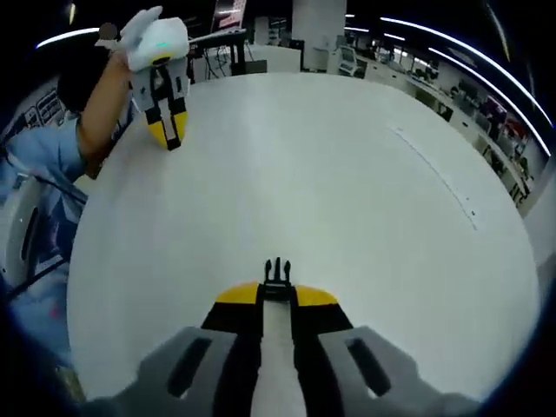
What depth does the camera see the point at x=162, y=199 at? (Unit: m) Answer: 0.171 m
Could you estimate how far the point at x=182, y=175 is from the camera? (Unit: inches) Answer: 7.6 in
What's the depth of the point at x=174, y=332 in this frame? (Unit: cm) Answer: 9.7 cm
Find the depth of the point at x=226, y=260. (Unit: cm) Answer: 13.7 cm
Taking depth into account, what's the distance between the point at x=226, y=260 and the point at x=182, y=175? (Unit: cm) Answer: 12.0 cm
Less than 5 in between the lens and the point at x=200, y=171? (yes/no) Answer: no
